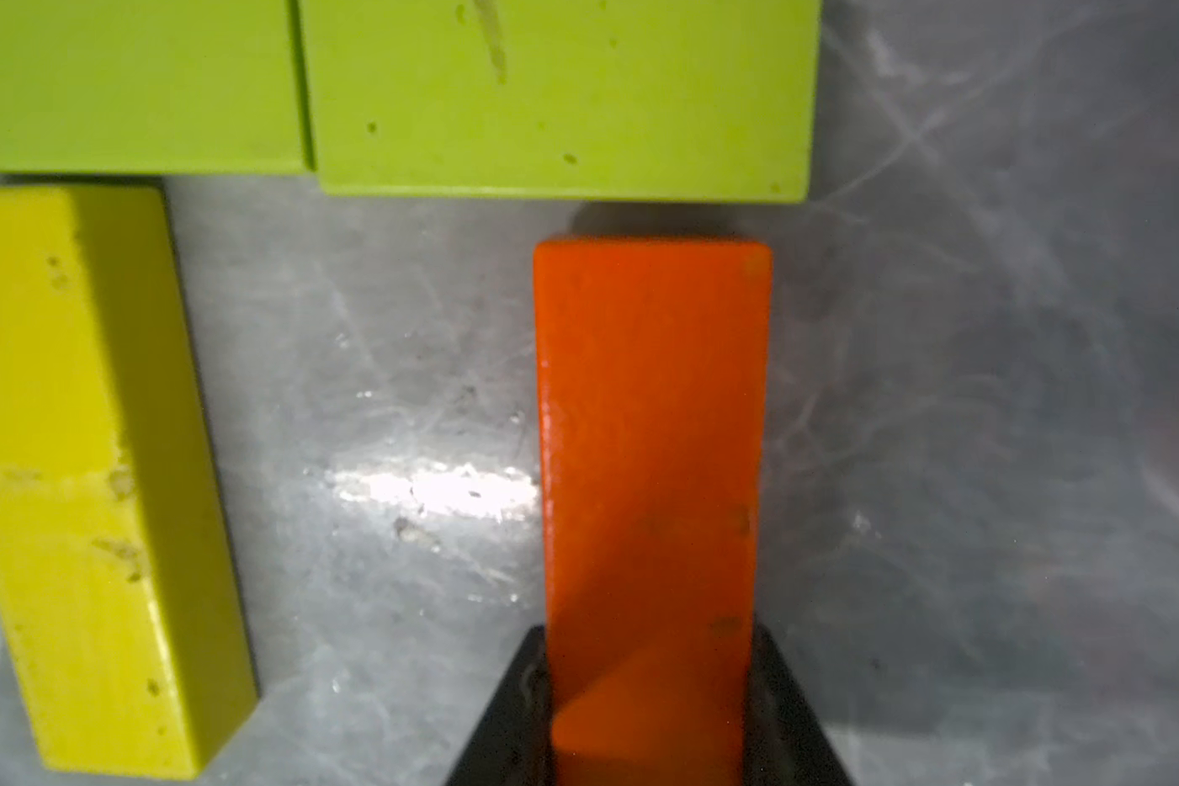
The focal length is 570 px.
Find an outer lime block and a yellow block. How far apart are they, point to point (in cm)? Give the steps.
Outer lime block: at (541, 50), depth ≈ 6.5 cm
Yellow block: at (36, 272), depth ≈ 7.6 cm
Gap across the image ≈ 7.3 cm
Depth gap = 7.6 - 6.5 = 1.1 cm
Total distance = sqrt(gap across the image^2 + depth gap^2) = sqrt(7.3^2 + 1.1^2) = 7.4 cm
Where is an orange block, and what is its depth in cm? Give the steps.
Location: (653, 412)
Edges: (545, 545), (756, 545)
Size in the image = 756 - 545 = 211 px
Real size ≈ 2.7 cm
Depth = focal length * real size / size in the image = 570 * 2.7 / 211 = 7.3 cm
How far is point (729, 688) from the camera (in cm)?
7.8
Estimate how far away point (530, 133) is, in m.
0.067
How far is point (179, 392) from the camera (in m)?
0.088
